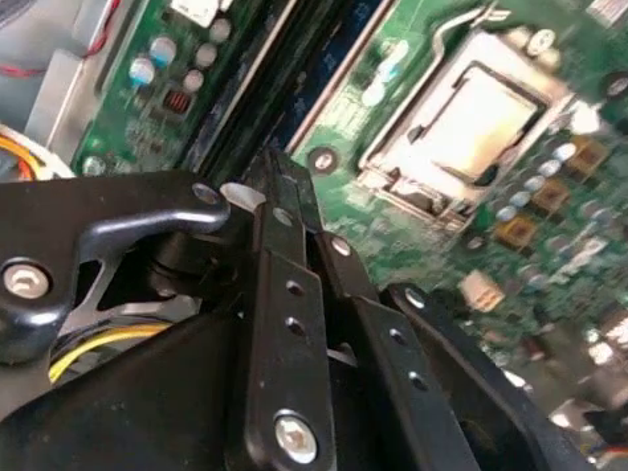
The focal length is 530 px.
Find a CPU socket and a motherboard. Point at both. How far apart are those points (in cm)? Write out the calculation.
CPU socket: at (481, 110), depth ≈ 18.3 cm
Motherboard: at (481, 140), depth ≈ 18.9 cm
Gap in the image plane ≈ 1.0 cm
Depth gap = 18.9 − 18.3 = 0.6 cm
Straight-line distance = √(gap in the image plane² + depth gap²) = √(1.0² + 0.6²) = 1.2 cm
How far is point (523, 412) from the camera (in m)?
0.095
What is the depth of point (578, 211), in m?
0.212
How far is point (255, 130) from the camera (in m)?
0.186
